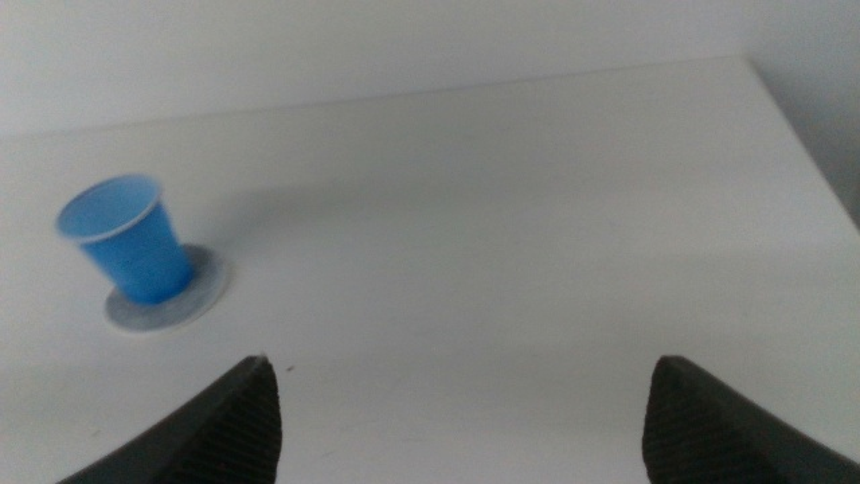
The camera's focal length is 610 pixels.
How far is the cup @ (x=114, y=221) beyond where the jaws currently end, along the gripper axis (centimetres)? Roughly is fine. 30 cm
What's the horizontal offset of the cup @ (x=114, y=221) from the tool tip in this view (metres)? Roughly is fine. 0.22 m left
